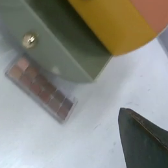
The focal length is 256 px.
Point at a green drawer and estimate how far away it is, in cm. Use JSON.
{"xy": [52, 24], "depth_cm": 36.7}
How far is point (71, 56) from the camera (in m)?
0.362
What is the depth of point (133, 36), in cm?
37.3
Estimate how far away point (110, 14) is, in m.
0.370
